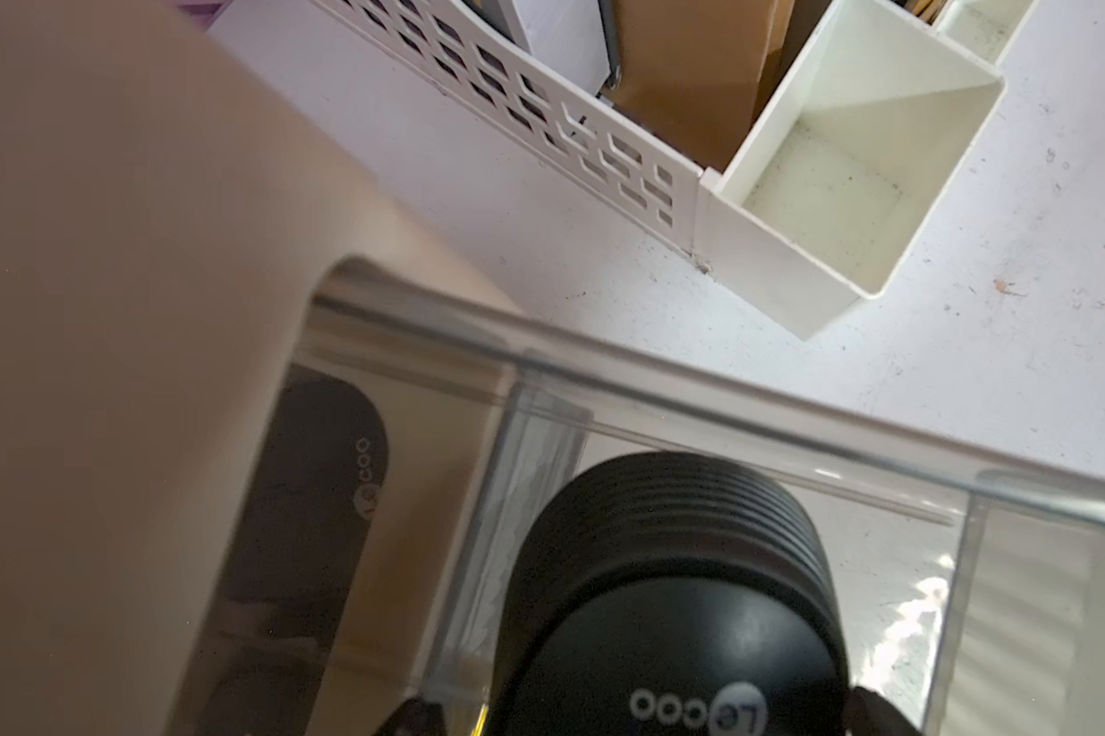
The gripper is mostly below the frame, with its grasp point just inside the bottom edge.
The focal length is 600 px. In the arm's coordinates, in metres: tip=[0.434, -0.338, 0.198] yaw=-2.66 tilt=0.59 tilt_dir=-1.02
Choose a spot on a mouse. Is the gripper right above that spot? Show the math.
Mouse: at (670, 571)
Going straight down, the gripper lands at: (638, 732)
Error right in the picture ≈ 0.005 m
Error up in the picture ≈ 0.025 m
Picture right, in the arm's axes = (cos(yaw), sin(yaw)) = (cos(-2.66), sin(-2.66)) = (-0.886, -0.463)
Picture up, in the arm's axes = (-sin(yaw), cos(yaw)) = (0.463, -0.886)
Move = error right · picture right + error up · picture up = 0.005 · (-0.886, -0.463) + 0.025 · (0.463, -0.886) = (0.007, -0.024) m
Goal = tip + move = (0.434, -0.338) + (0.007, -0.024) = (0.441, -0.362) m
Distance to move = √(0.007² + (-0.024)²) = 0.025 m
Lined up (within 0.02 m)? 0.025 ≥ 0.02, so no
